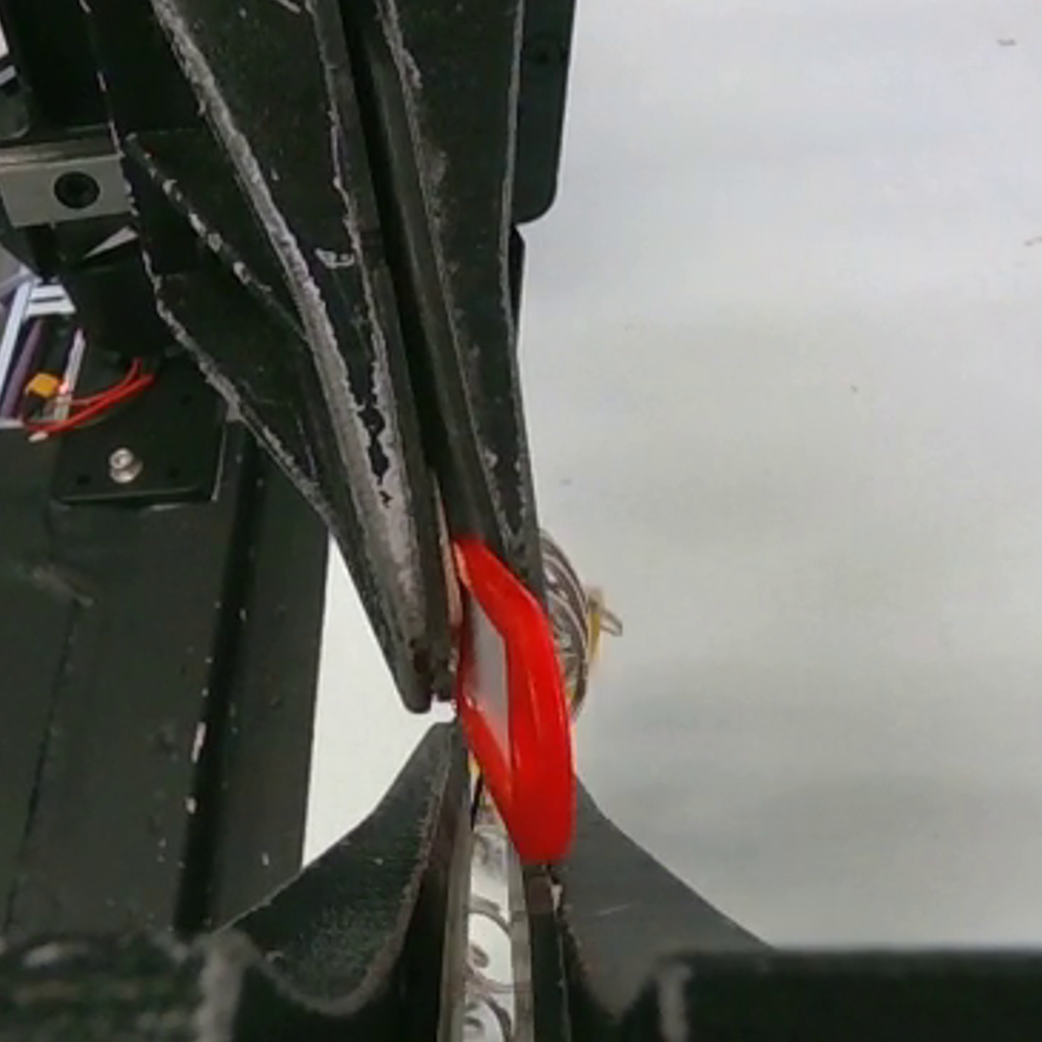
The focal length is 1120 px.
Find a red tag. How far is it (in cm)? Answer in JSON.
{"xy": [515, 692], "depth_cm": 9.4}
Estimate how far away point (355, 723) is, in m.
0.413
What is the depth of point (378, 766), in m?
0.404
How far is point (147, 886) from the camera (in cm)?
38.6
